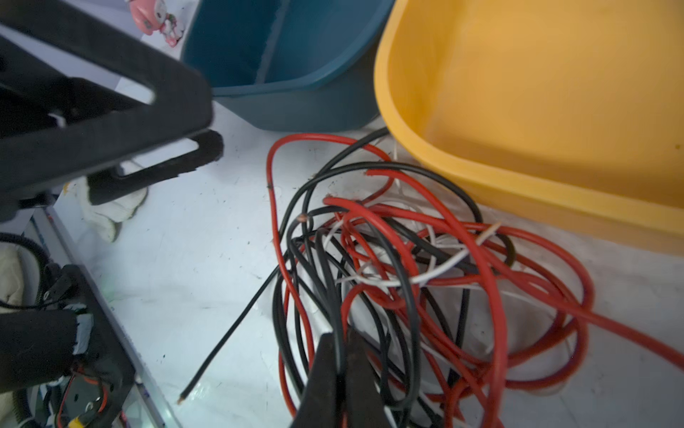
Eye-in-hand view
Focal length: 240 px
point [427, 329] further than 46 millimetres from cam
[1] Yes
[2] No
Answer: 1
I want to know how far point [245, 355] is from the camera.
[1] 297 millimetres
[2] 97 millimetres
[3] 169 millimetres
Answer: 3
depth from camera for point [200, 113]
[1] 41 millimetres
[2] 72 millimetres
[3] 23 millimetres
[4] 126 millimetres
Answer: 2
in the picture how much farther away point [197, 250] is than point [539, 379]
[1] 111 millimetres
[2] 51 millimetres
Answer: 1
